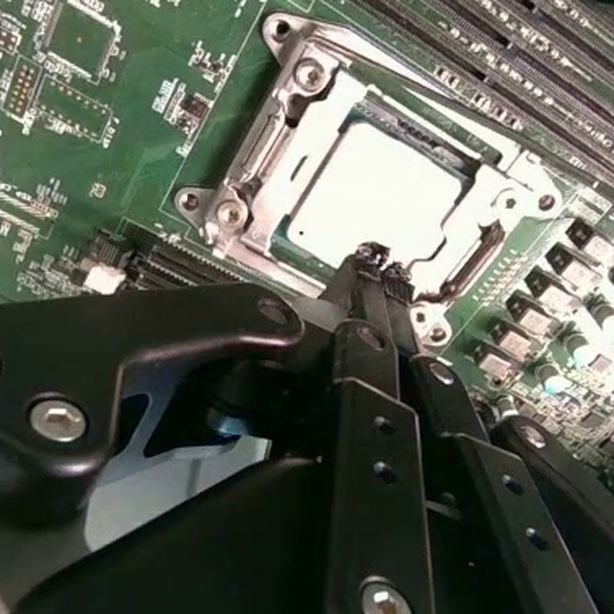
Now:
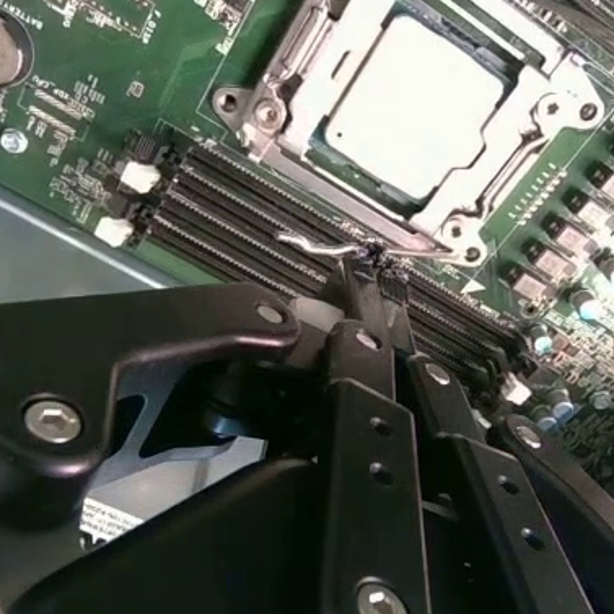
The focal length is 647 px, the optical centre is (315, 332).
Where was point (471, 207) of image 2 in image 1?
[435, 292]
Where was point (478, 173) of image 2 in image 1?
[439, 264]
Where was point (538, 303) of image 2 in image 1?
[504, 377]
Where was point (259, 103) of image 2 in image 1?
[221, 204]
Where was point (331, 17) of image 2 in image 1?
[288, 123]
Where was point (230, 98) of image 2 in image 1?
[192, 197]
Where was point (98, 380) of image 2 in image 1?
on the gripper
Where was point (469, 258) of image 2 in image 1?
[435, 337]
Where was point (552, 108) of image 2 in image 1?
[510, 202]
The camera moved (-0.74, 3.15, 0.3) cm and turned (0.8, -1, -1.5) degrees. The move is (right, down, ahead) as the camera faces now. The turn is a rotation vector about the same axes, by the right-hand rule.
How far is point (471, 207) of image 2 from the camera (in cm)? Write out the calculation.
Match in image 1: (435, 292)
Lens distortion: small
With the camera's turn undone = (435, 292) rotated by (-0.8, 1, 1.5) degrees = (448, 304)
Disparity in y = 304 - 207 = 97 px
Pixels from centre = 304 - 332 = -28 px
Depth = (focal length × move down - pixels from centre × move ahead) / disparity = (647 × 3.15 - (-28) × 0.3) / 97 = (2038.05 - (-8.4)) / 97 = 2046.45 / 97 = 21.1 cm
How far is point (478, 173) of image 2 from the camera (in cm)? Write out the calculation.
Match in image 1: (439, 264)
Lens distortion: small
With the camera's turn undone = (439, 264) rotated by (-0.8, 1, 1.5) degrees = (452, 276)
Disparity in y = 276 - 173 = 103 px
Pixels from centre = 276 - 332 = -56 px
Depth = (focal length × move down - pixels from centre × move ahead) / disparity = (647 × 3.15 - (-56) × 0.3) / 103 = (2038.05 - (-16.8)) / 103 = 2054.85 / 103 = 19.9 cm
